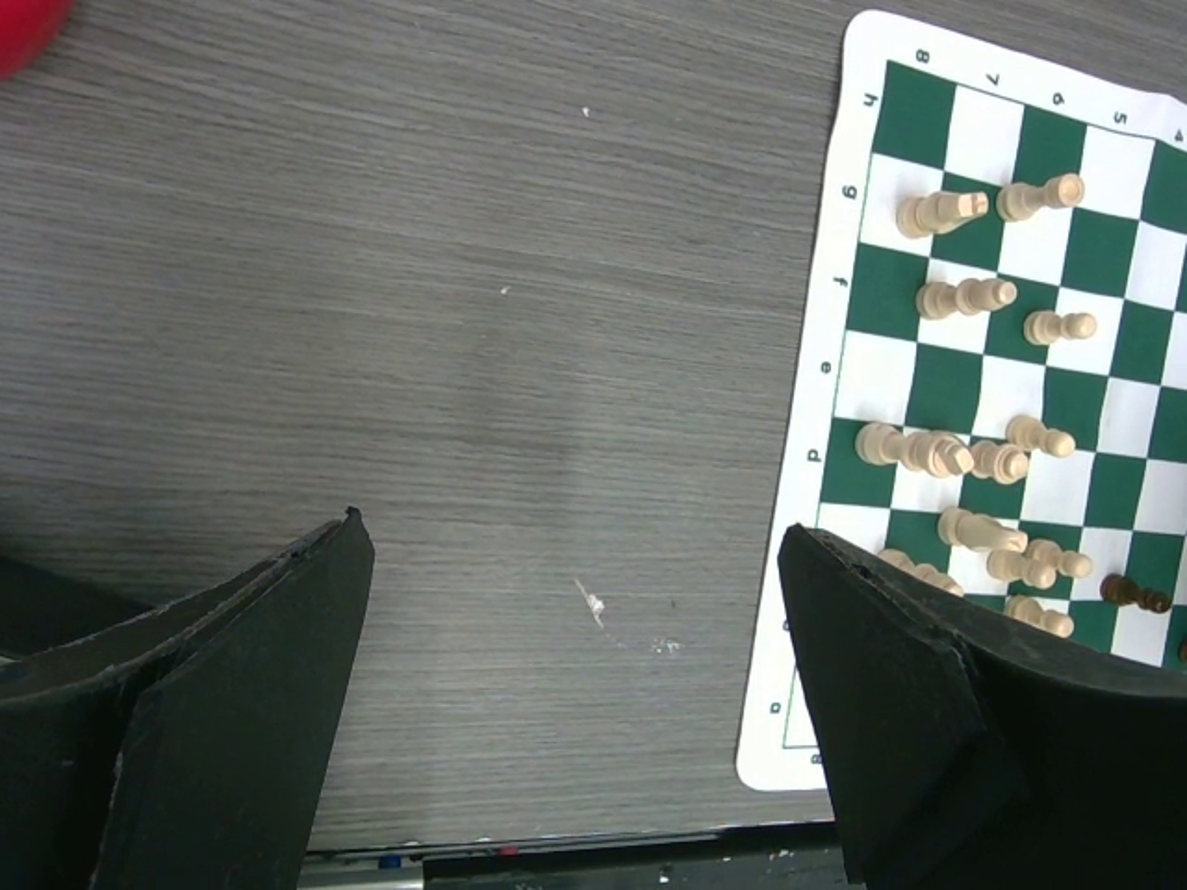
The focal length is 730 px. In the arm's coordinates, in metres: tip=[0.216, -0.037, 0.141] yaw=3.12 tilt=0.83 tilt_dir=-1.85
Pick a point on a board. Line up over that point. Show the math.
Board: at (941, 110)
Where the gripper would land: (489, 471)
Gap right in the picture ≈ 0.192 m
Gap up in the picture ≈ 0.149 m
Picture right, in the arm's axes = (cos(yaw), sin(yaw)) = (cos(3.12), sin(3.12)) = (-1.000, 0.022)
Picture up, in the arm's axes = (-sin(yaw), cos(yaw)) = (-0.022, -1.000)
Move = gap right × picture right + gap up × picture up = 0.192 × (-1.000, 0.022) + 0.149 × (-0.022, -1.000) = (-0.195, -0.145) m
Target = tip + move = (0.216, -0.037) + (-0.195, -0.145) = (0.021, -0.182) m
Distance to move = √((-0.195)² + (-0.145)²) = 0.243 m
Lined up already (within 0.02 m)? 0.243 ≥ 0.02, so no
